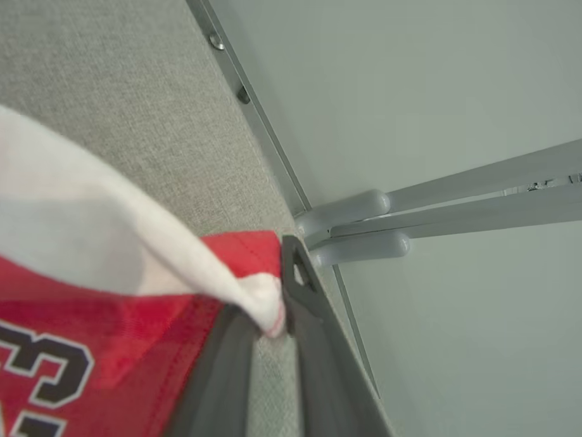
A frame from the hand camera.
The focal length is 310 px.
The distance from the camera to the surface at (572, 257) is 33.7 cm.
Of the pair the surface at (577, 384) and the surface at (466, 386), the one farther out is the surface at (466, 386).
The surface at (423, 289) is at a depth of 48.5 cm.
